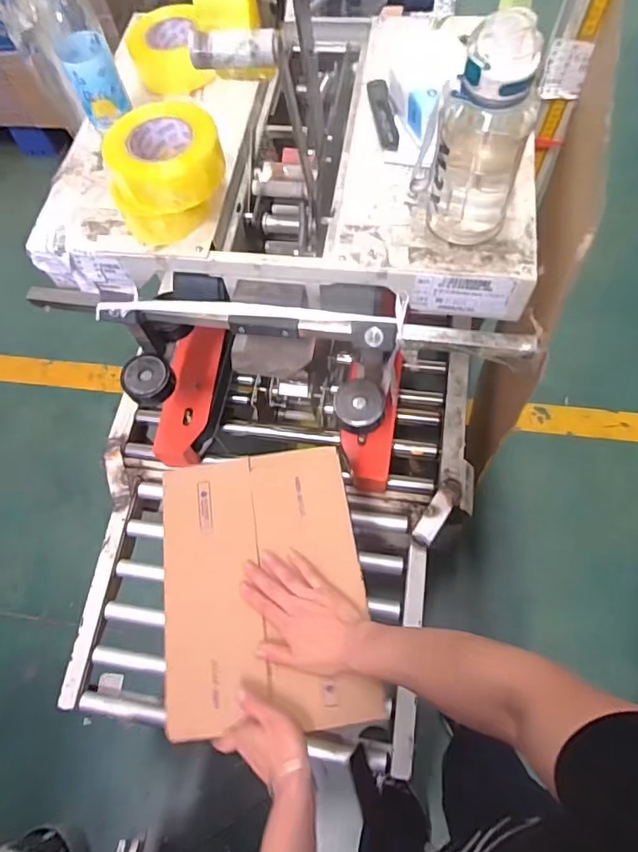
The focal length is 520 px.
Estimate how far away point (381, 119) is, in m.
0.734
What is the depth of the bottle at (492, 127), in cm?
56.9
